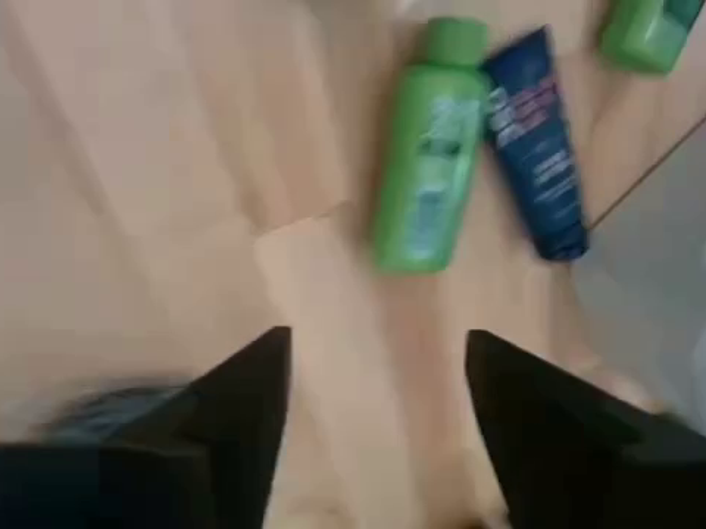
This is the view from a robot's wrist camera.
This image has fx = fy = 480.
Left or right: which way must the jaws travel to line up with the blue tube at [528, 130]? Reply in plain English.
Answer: Relative to the gripper, the blue tube at [528, 130] is on the right.
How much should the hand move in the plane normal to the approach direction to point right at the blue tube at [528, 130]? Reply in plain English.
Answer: The in-plane displacement from the gripper axis to the blue tube at [528, 130] amounts to 73 mm to the right and 39 mm up.
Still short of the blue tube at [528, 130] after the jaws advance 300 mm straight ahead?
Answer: No.
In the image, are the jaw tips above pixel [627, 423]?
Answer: Yes.
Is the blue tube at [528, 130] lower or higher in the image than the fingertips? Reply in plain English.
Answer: The blue tube at [528, 130] is higher in the image.
